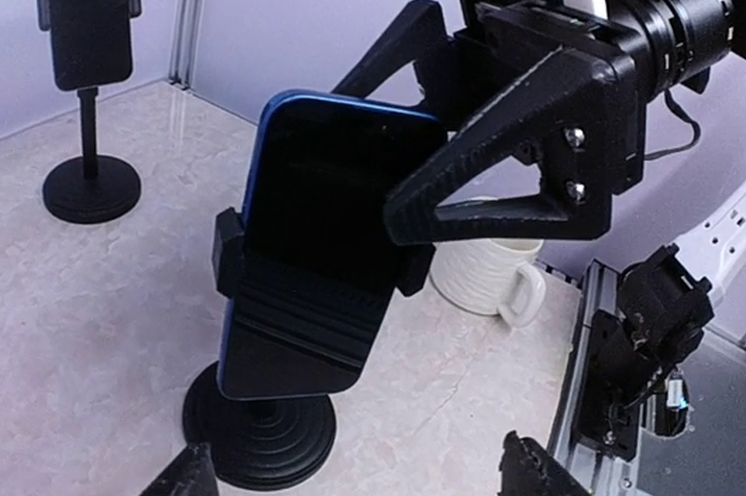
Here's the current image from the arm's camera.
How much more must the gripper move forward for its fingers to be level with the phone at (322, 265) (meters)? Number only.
0.099
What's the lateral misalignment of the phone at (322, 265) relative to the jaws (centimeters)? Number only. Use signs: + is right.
-1.3
